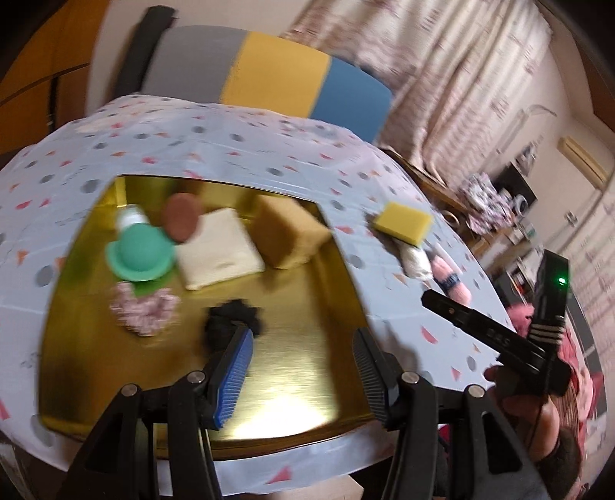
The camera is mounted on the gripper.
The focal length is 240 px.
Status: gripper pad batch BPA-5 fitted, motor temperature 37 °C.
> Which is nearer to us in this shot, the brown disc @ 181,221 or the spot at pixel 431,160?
brown disc @ 181,221
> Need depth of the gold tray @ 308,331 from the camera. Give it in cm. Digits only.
24.2
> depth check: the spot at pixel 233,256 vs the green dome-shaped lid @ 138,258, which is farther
spot at pixel 233,256
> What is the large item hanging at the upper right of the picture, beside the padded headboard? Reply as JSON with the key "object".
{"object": "curtain"}
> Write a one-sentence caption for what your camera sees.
A gold tray of small household items rests on a patterned cloth, with black gripper fingers in the foreground.
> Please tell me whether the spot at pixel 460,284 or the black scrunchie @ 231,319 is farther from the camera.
spot at pixel 460,284
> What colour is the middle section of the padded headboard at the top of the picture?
Yellow
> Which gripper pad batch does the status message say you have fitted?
BPA-5
